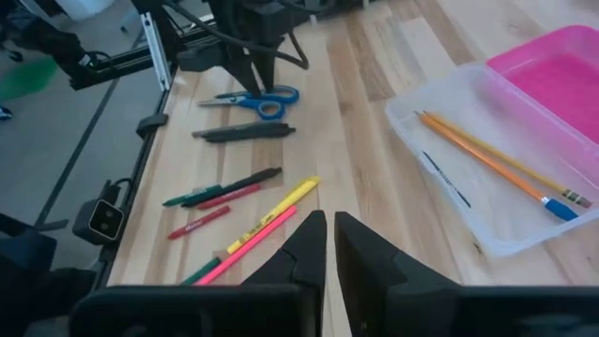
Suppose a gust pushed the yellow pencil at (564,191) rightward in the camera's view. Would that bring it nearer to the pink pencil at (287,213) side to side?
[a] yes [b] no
[b] no

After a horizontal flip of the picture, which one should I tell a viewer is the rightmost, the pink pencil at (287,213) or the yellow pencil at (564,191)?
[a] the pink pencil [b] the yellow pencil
[a] the pink pencil

